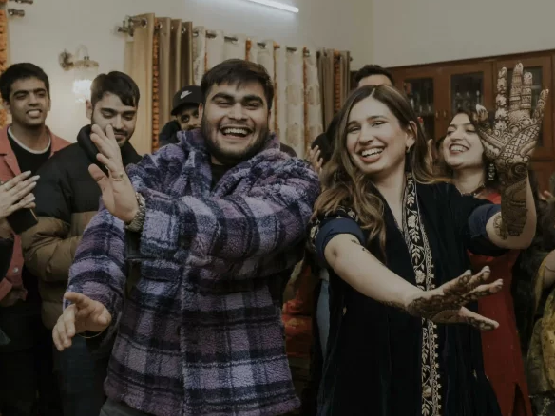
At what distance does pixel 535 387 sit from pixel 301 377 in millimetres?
1170

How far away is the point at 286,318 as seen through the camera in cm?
310

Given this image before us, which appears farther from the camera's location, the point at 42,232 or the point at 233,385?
the point at 42,232

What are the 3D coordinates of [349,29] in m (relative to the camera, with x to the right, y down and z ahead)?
(0.63, -1.58, 5.62)

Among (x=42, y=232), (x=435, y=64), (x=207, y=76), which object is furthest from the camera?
(x=435, y=64)

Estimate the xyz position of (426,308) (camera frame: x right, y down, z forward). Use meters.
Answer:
(0.23, 0.16, 1.03)

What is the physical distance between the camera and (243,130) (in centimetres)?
139

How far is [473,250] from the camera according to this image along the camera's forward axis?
148 centimetres

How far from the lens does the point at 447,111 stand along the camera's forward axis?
5087mm

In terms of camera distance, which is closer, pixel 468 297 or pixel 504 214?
pixel 468 297

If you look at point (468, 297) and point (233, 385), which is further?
point (233, 385)

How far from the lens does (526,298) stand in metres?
2.24

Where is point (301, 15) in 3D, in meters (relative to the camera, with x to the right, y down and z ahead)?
(0.20, -1.56, 5.13)

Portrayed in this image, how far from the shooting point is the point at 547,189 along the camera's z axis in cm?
468

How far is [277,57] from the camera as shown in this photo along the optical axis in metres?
4.81

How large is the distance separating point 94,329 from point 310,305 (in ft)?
6.18

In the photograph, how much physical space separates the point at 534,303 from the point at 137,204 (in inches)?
61.2

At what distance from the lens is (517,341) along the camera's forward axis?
1.95m

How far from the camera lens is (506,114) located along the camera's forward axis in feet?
4.42

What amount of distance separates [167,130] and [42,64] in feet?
4.31

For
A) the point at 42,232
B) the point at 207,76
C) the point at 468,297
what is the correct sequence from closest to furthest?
1. the point at 468,297
2. the point at 207,76
3. the point at 42,232

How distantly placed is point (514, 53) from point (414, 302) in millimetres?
4367

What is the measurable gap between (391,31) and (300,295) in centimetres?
352
